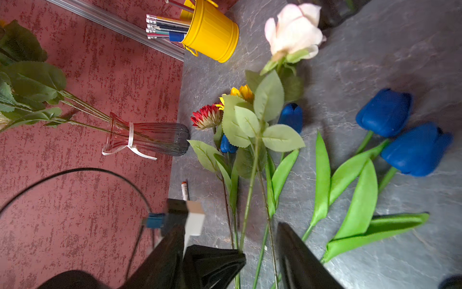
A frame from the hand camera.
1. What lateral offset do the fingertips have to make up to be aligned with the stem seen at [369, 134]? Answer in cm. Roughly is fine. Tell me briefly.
About 15 cm to the right, I think.
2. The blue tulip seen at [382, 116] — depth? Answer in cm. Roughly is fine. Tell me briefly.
I'd say 15 cm.
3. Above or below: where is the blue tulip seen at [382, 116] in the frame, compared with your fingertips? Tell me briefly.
The blue tulip seen at [382, 116] appears above the fingertips in the frame.
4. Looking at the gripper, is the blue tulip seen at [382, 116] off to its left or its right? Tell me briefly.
The blue tulip seen at [382, 116]? right.
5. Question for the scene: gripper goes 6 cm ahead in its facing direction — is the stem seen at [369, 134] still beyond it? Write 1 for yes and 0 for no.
1
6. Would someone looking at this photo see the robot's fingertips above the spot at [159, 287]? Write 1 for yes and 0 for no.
1.
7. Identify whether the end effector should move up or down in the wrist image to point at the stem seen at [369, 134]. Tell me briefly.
Up, in its own frame.
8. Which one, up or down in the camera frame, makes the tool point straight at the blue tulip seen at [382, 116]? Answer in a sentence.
Go up to aim at the blue tulip seen at [382, 116].
